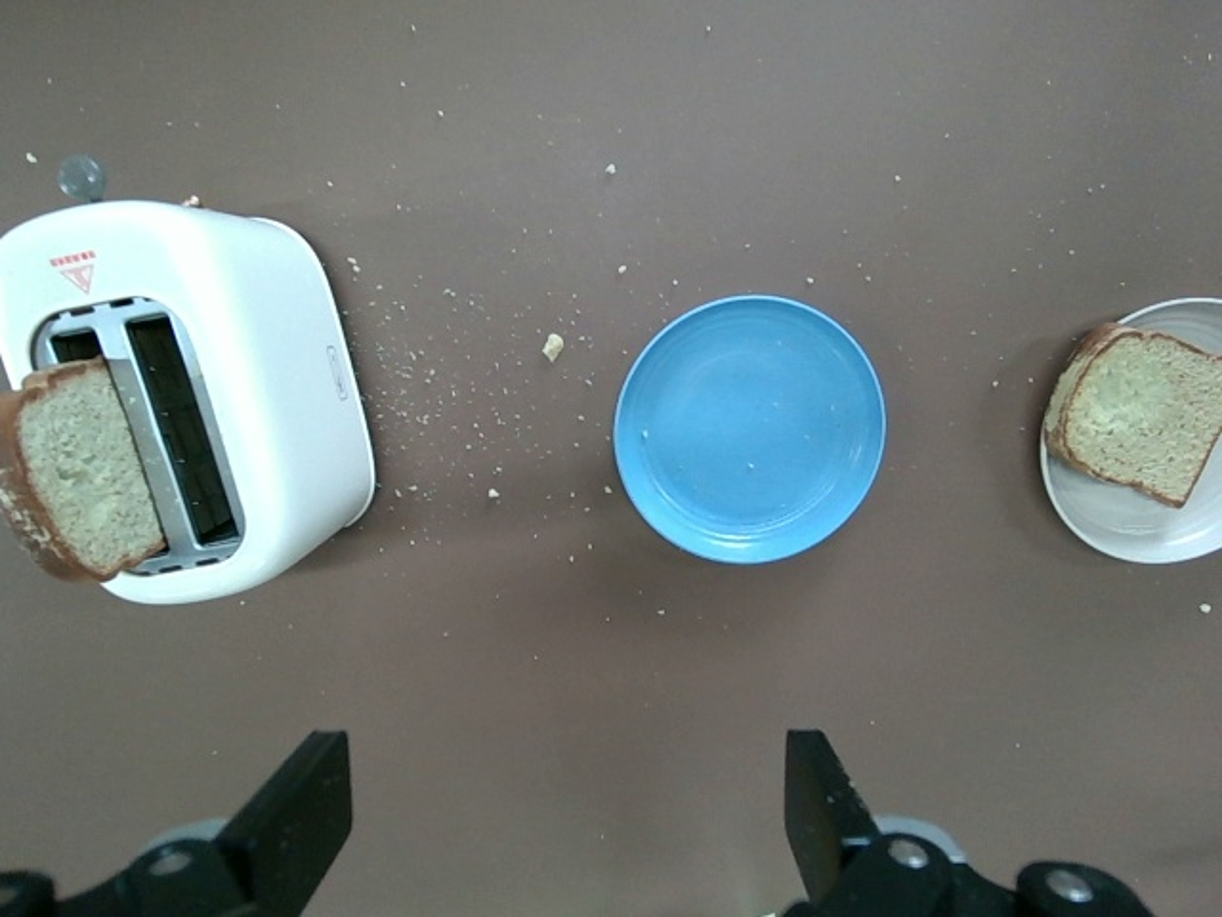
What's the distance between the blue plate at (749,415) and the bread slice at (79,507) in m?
0.416
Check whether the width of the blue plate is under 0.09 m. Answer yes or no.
no
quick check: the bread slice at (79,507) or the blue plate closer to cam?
bread slice
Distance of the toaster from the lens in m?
0.389
